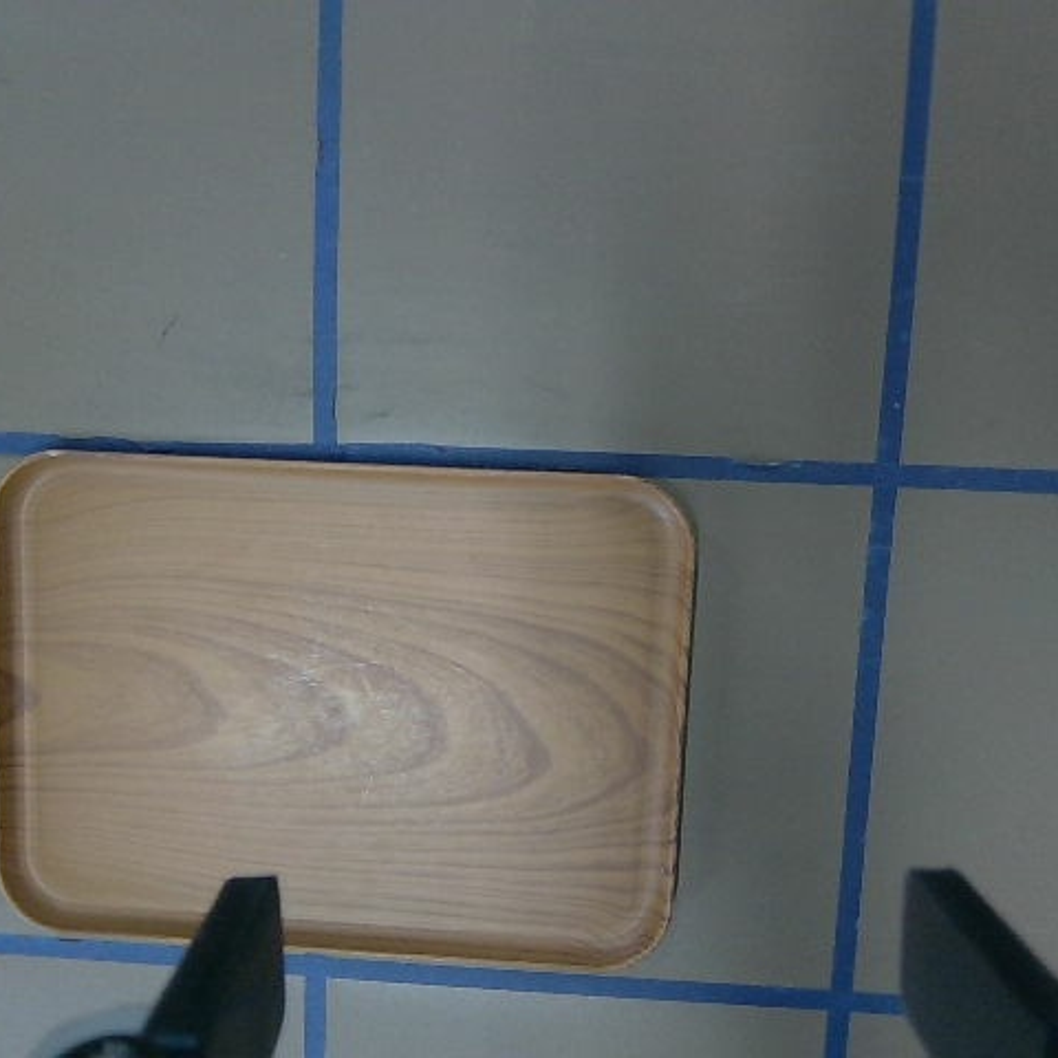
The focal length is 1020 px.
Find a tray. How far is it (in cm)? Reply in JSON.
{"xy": [391, 688], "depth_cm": 46.3}
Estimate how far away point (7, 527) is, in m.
0.46
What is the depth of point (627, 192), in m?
0.43
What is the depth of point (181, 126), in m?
0.44
